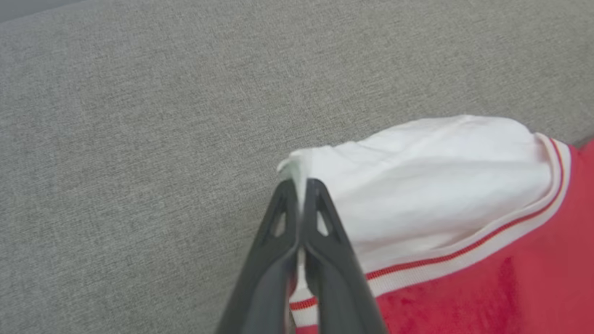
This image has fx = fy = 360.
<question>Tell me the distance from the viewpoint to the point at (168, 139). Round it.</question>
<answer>About 7 inches from the camera.</answer>
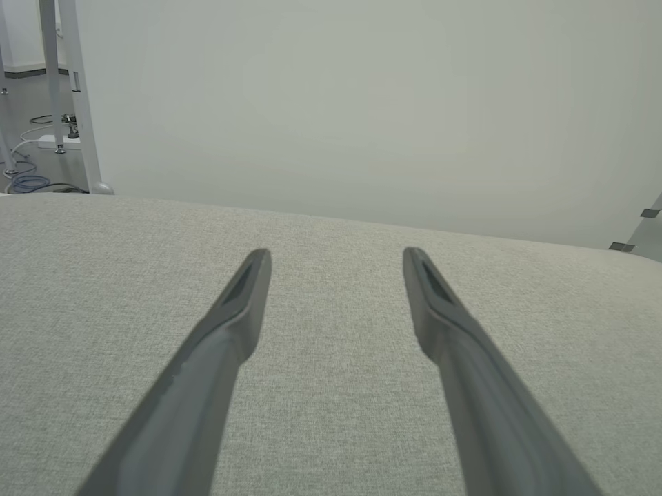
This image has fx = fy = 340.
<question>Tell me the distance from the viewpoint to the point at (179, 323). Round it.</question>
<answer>About 10 inches from the camera.</answer>
